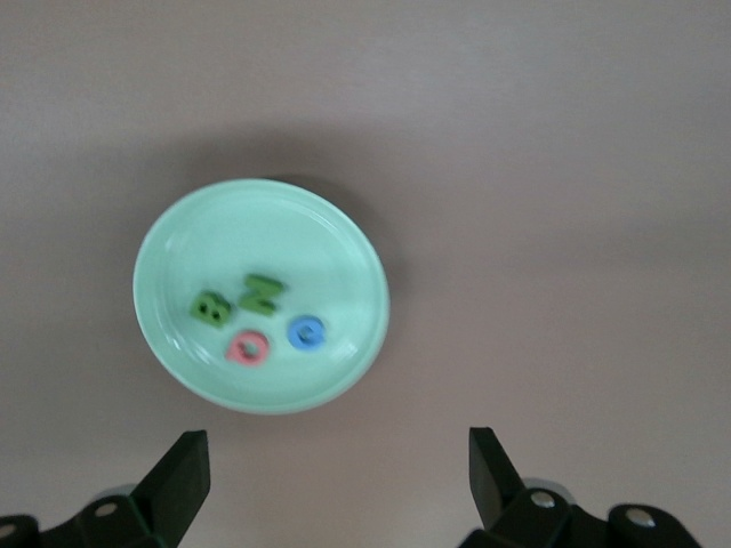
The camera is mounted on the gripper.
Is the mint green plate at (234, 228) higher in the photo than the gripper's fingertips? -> Yes
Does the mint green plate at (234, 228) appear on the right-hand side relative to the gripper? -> No
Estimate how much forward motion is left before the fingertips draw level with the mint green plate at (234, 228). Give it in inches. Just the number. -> 7.7
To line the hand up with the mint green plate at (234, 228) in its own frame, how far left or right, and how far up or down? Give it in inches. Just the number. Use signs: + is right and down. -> [-3.6, -2.9]
